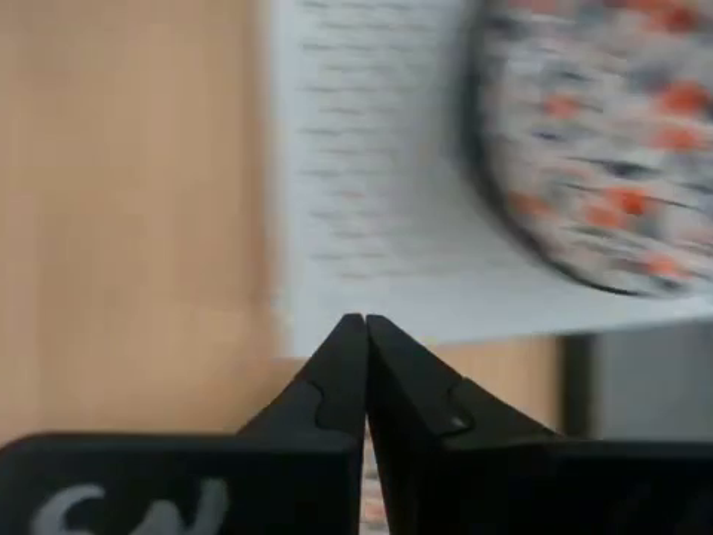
Depth estimate for the surface at (318, 378), please. Use a full sentence.

From the lens, the surface at (318, 378) is about 2.9 inches away.

what is distance of the surface at (400, 75) to the camera
Use a full sentence.

The estimated depth of the surface at (400, 75) from the camera is 8.6 inches.

Does the surface at (370, 352) fall at a range of less than 2.6 inches from the camera? (yes/no)

No

